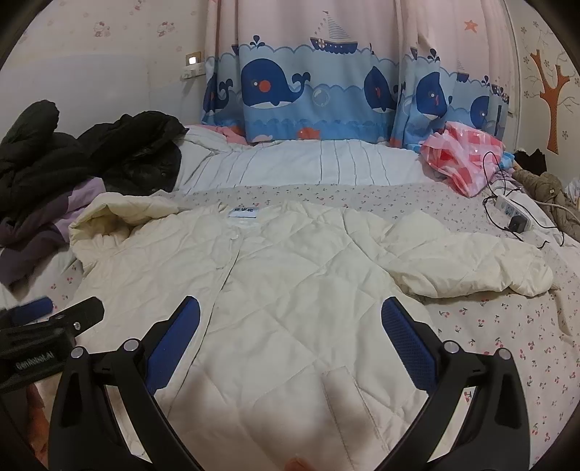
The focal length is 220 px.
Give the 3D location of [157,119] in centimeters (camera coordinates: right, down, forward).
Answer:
(-41.0, -35.5, 52.9)

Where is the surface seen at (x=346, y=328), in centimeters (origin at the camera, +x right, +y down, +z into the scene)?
(5.9, 9.7, 20.7)

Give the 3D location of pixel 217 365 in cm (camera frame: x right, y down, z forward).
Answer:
(-6.9, 12.6, 17.7)

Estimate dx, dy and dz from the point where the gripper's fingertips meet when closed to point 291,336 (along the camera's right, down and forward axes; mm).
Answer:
(2, 67, 76)

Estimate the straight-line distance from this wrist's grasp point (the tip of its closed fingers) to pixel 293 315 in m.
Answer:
0.114

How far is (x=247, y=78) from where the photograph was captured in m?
0.725

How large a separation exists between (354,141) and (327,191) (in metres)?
0.350

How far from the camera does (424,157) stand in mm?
616

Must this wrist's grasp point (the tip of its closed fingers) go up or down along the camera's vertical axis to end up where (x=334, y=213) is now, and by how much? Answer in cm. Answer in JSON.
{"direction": "up", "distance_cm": 7.5}

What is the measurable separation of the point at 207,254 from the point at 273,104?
743mm

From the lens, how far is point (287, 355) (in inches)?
7.36

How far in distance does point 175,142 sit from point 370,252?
732mm

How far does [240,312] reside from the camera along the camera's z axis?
23.6cm

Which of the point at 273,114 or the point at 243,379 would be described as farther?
the point at 273,114

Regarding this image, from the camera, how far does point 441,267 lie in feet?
0.753

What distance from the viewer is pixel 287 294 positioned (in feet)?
0.856

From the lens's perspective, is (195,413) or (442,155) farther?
(442,155)

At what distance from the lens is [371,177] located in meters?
0.615

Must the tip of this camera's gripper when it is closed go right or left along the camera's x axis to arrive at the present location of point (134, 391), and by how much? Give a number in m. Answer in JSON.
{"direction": "left", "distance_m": 0.046}

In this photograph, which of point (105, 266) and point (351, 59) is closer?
point (105, 266)

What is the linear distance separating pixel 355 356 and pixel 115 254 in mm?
395

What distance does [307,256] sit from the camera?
1.054 feet

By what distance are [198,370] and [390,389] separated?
17.8 cm

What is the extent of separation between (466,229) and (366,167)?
14.50 inches

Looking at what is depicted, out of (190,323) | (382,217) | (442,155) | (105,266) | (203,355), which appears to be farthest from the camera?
(442,155)

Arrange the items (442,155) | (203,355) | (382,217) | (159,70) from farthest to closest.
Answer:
(159,70)
(442,155)
(382,217)
(203,355)

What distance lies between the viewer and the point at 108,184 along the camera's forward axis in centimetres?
47.9
